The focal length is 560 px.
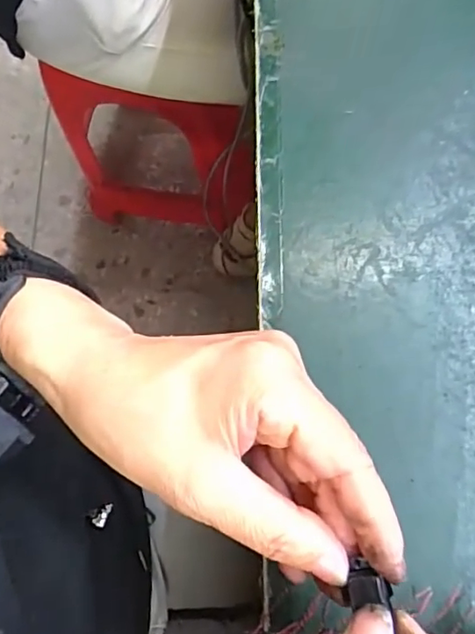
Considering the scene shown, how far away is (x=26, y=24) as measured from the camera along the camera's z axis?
1.907 ft

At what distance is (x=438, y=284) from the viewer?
295mm

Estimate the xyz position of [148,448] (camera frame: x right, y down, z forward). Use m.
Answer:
(-0.030, 0.045, 0.196)

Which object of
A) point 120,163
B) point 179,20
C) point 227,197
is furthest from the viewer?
point 120,163

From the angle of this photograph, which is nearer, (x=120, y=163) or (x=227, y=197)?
(x=227, y=197)

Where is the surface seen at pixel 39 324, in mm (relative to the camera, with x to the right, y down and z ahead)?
(-81, 3, 230)

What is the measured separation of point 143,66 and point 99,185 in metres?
0.407

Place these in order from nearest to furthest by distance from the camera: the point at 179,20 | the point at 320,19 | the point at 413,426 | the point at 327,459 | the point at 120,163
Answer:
the point at 327,459 < the point at 413,426 < the point at 320,19 < the point at 179,20 < the point at 120,163

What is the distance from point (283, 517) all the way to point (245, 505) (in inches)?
0.55

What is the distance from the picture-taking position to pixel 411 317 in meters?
0.292

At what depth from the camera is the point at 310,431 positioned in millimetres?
187

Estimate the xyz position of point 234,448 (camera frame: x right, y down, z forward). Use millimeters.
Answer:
(-1, 45, 196)

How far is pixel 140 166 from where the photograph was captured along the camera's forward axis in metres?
1.144

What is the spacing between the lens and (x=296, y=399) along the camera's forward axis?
18.7 cm

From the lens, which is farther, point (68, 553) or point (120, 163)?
point (120, 163)

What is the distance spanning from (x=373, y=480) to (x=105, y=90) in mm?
650

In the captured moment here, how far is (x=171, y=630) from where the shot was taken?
0.413m

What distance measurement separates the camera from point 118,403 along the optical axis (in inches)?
7.85

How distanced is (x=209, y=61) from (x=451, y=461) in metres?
0.513

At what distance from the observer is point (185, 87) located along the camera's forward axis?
2.137 ft

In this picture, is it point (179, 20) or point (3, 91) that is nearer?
point (179, 20)

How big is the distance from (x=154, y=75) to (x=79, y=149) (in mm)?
332

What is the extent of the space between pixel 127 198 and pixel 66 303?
0.813 m
